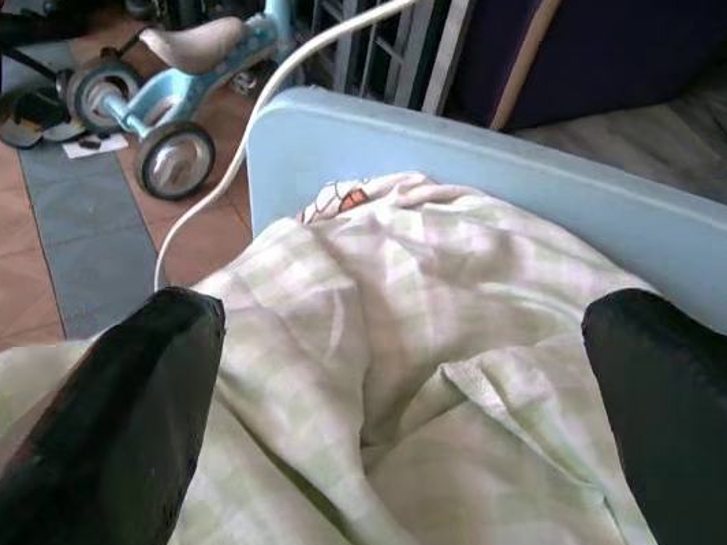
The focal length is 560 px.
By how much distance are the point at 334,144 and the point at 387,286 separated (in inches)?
4.89

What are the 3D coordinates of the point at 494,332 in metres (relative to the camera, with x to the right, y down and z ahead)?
(0.056, 0.026, 0.239)

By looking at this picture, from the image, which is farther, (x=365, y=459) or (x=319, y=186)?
(x=319, y=186)

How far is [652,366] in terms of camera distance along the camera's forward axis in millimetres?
80

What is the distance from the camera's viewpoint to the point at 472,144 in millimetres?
331

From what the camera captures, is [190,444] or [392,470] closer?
[190,444]

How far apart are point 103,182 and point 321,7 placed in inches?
23.86

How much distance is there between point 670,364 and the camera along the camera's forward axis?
0.075m

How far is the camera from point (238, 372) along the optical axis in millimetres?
196

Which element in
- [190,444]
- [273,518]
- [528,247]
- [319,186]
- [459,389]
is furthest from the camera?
[319,186]

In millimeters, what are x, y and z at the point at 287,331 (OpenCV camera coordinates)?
(-28, 22, 209)

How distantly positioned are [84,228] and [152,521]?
111.0cm

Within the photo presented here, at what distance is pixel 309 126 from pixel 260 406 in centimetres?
21.2

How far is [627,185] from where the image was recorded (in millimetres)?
325

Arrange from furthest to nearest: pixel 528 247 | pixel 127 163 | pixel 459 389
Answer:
pixel 127 163, pixel 528 247, pixel 459 389

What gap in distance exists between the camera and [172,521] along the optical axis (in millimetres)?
80

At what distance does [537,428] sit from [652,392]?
0.418 feet

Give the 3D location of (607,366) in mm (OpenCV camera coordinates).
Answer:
(42, 16, 97)

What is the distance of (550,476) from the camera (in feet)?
0.633

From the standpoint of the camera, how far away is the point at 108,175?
1146 mm

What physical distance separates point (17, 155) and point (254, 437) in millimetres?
1219

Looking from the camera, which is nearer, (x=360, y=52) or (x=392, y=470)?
(x=392, y=470)

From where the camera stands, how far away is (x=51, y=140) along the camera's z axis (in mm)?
1174
